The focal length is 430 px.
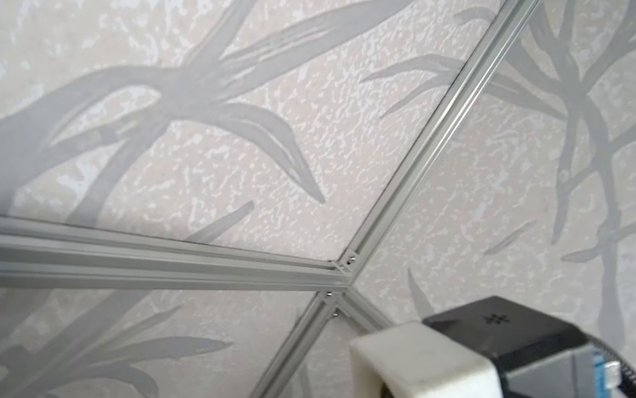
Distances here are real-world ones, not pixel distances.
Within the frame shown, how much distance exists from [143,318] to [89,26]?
0.903 ft

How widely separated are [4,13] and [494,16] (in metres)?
0.602

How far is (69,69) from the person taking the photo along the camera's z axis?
253mm

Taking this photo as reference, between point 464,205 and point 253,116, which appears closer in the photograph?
point 253,116

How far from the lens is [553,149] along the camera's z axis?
614 millimetres

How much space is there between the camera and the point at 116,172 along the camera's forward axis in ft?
1.029

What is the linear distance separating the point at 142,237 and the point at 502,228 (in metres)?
0.482

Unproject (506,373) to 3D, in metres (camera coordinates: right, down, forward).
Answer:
(0.036, 0.032, 0.087)

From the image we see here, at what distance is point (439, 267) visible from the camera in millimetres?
653

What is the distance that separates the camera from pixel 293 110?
433 mm

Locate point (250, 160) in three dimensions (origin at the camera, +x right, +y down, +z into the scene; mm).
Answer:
(-69, -34, 421)

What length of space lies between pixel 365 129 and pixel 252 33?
23.7cm

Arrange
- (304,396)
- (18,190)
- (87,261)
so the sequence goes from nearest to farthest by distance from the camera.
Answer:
(18,190)
(87,261)
(304,396)

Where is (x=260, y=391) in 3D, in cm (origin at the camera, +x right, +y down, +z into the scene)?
(-10.2, 31.1, 71.9)

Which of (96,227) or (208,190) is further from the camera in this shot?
(208,190)

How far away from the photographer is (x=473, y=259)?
63.4cm

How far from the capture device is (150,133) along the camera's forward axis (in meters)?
0.319

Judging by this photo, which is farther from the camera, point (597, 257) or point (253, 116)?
point (597, 257)

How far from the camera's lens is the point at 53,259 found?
26.9 cm

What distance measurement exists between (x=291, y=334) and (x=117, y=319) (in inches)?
14.19

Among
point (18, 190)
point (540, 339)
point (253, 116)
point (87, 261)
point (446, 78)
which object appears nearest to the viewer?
point (540, 339)

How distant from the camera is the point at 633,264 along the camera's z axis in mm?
556

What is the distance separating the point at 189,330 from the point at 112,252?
0.216m
